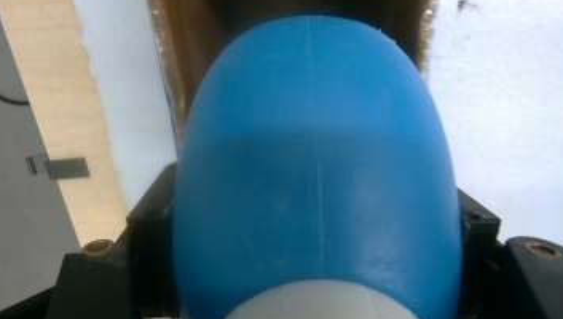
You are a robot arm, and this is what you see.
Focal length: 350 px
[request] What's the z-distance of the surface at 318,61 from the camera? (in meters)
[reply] approximately 0.075m
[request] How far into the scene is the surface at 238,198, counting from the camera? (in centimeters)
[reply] approximately 6.7cm
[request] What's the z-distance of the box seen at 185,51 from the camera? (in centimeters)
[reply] approximately 14.5cm
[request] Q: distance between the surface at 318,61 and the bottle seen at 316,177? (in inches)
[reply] approximately 1.0in
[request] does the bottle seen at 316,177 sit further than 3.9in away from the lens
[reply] no
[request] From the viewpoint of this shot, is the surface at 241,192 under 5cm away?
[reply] no
